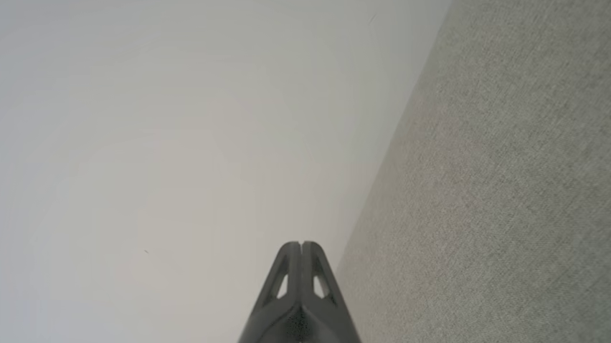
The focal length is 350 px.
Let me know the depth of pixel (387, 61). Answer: 21.6 in from the camera.
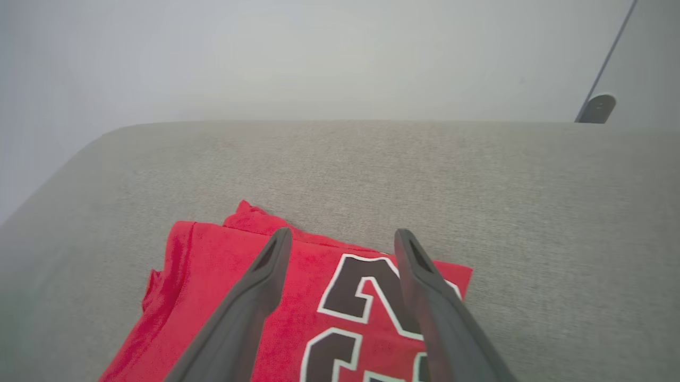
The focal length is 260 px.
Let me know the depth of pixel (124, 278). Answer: 10.0 in from the camera.
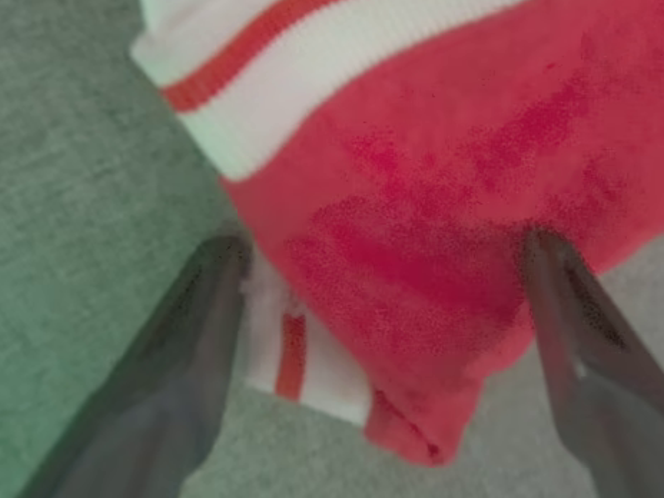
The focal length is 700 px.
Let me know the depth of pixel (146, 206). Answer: 3.9 in from the camera.
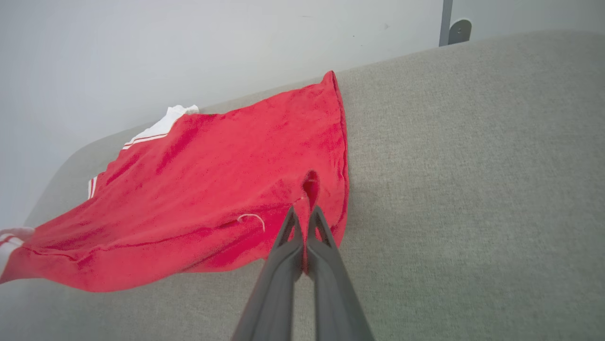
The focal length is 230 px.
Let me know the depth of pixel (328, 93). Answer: 11.8 in from the camera.
